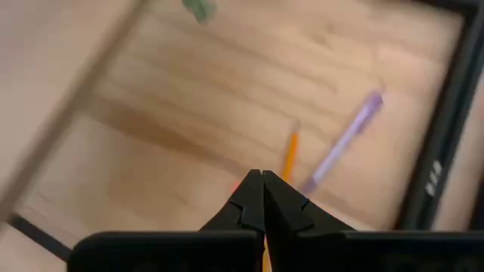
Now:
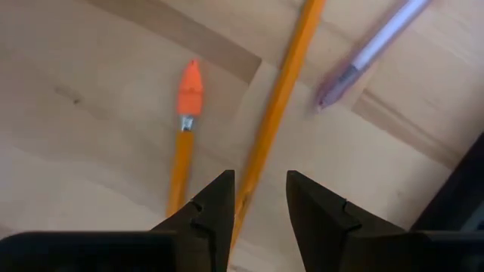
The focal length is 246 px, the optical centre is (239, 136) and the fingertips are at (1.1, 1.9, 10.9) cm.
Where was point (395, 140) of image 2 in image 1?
[344, 215]
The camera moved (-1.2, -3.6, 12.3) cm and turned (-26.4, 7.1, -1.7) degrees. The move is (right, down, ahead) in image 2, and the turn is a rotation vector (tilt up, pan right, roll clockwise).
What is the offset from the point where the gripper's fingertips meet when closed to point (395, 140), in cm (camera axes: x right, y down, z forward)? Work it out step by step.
Same point in image 1: (344, 215)
Lens distortion: small
Without the rotation = (344, 215) rotated by (26.4, -7.1, 1.7) degrees = (305, 100)
Parallax in x = 305 − 395 = -90 px
Pixels from centre = 305 − 239 = 66 px
Depth = (focal length × move right − pixels from centre × move ahead) ÷ parallax = (246 × (-1.2) − 66 × 12.3) ÷ (-90) = (-295.2 − 811.8) ÷ (-90) = -1107 ÷ (-90) = 12.3 cm
Right of the camera = (x − centre x) × depth ÷ focal length = (395 − 239) × 12.3 ÷ 246 = 7.8 cm
Down from the camera = (y − centre y) × depth ÷ focal length = (140 − 136) × 12.3 ÷ 246 = 0.2 cm
From the fingertips = (right, down, depth) − fingertips = (7.8, 0.2, 12.3) − (1.1, 1.9, 10.9) = (6.7, -1.7, 1.4) cm
If I closed now, would that point be between the fingertips? no
